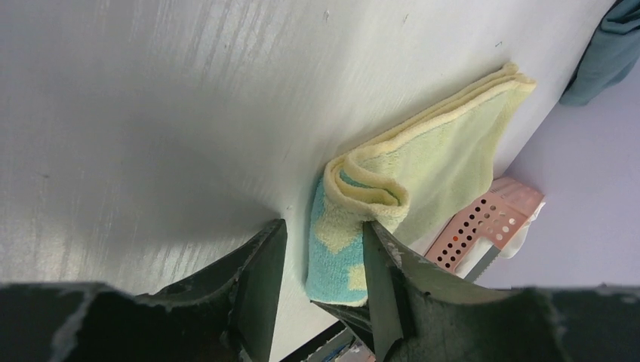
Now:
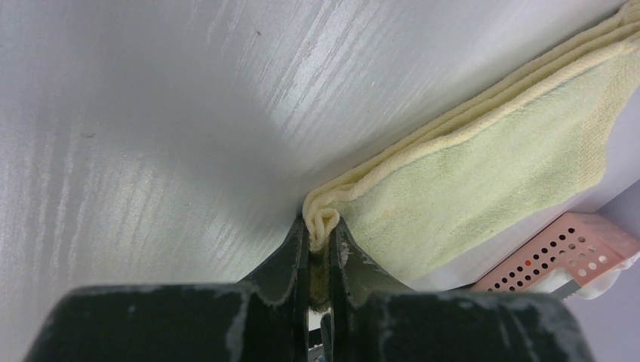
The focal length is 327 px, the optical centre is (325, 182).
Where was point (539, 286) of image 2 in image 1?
[469, 257]
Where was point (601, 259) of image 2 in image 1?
[510, 221]
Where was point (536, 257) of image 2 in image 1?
[460, 232]
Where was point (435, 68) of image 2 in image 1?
[286, 133]
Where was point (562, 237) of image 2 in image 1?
[477, 209]
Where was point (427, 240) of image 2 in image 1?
hidden
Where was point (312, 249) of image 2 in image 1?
on the gripper
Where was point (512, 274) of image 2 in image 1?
[445, 251]
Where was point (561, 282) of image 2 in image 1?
[485, 249]
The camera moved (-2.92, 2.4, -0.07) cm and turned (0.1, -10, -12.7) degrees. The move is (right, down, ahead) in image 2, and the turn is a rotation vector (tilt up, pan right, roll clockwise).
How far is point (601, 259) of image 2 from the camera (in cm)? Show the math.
In image 1: (510, 221)
Lens distortion: small
Without the rotation = (510, 221) rotated by (-0.1, 10, 12.7) degrees = (578, 278)
Parallax in x = 578 - 601 = -23 px
Pixels from centre = 578 - 325 = 253 px
Depth = (focal length * move right - pixels from centre * move ahead) / parallax = (327 * (-2.92) - 253 * (-0.07)) / (-23) = (-954.84 - (-17.71)) / (-23) = -937.13 / (-23) = 40.7 cm
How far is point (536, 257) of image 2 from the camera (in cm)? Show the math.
In image 1: (460, 232)
Lens distortion: small
Without the rotation = (460, 232) rotated by (-0.1, 10, 12.7) degrees = (516, 275)
Parallax in x = 516 - 536 = -20 px
Pixels from centre = 516 - 325 = 191 px
Depth = (focal length * move right - pixels from centre * move ahead) / parallax = (327 * (-2.92) - 191 * (-0.07)) / (-20) = (-954.84 - (-13.37)) / (-20) = -941.47 / (-20) = 47.1 cm
